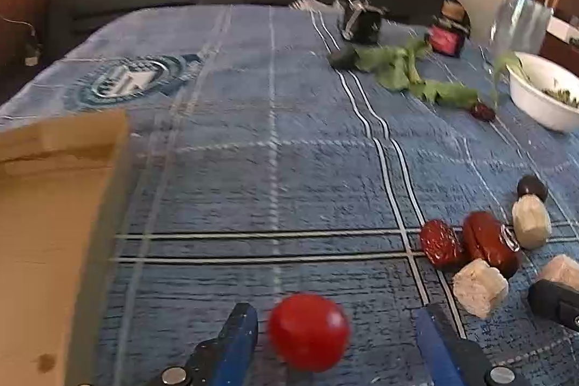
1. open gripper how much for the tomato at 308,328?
0.030 m.
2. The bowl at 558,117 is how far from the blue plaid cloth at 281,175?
0.332 m.
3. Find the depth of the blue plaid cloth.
0.202 m.
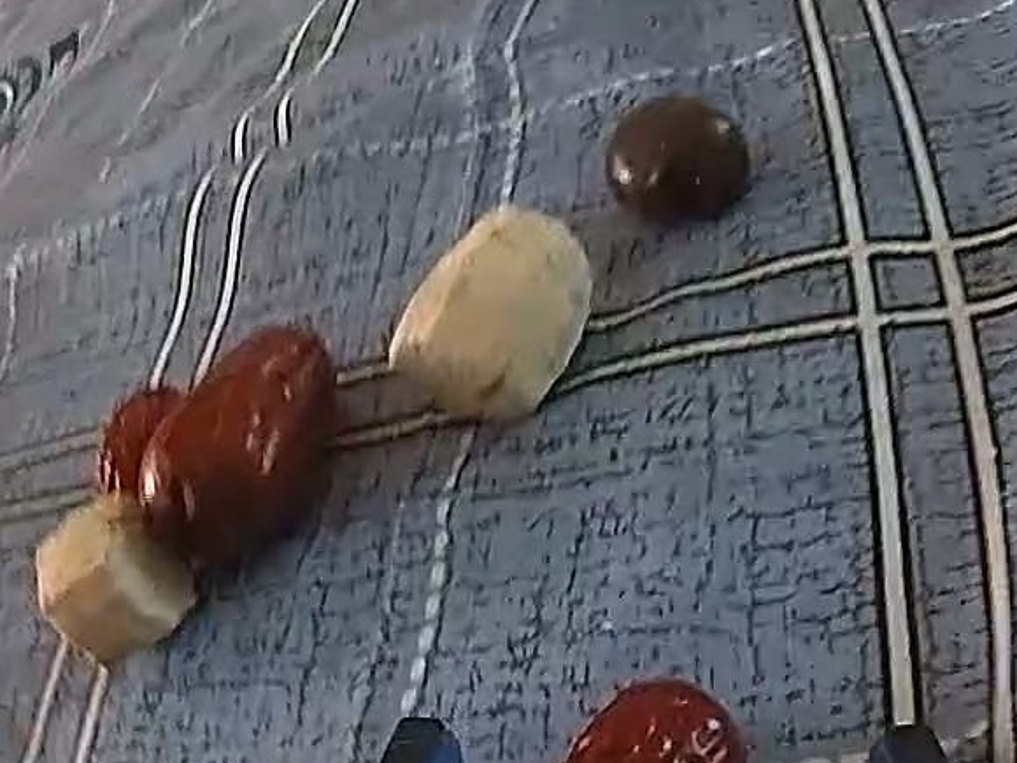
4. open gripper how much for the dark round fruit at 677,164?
0.027 m.
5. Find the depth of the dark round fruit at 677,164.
0.193 m.
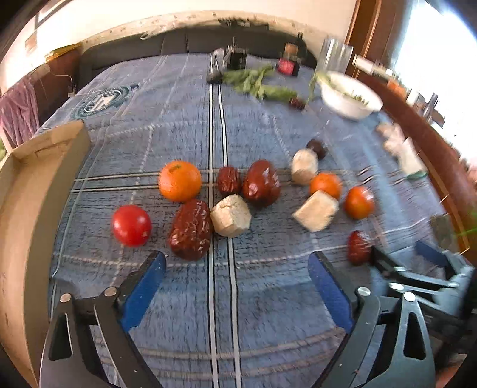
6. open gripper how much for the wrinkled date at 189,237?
0.027 m.
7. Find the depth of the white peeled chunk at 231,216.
0.121 m.
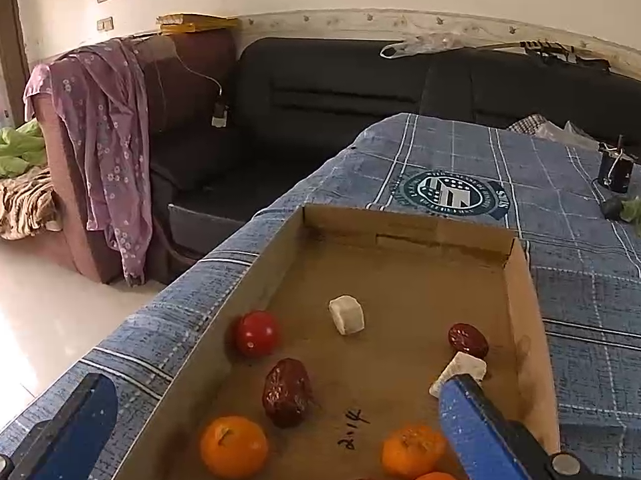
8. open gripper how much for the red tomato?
0.030 m.
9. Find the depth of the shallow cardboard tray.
0.338 m.
